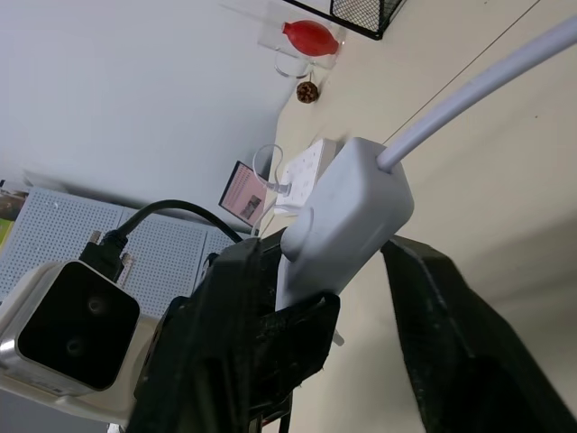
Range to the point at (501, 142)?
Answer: roughly 204mm
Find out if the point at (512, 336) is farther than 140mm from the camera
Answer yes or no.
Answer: no
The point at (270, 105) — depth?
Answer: roughly 843mm
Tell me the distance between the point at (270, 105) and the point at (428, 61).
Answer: roughly 575mm
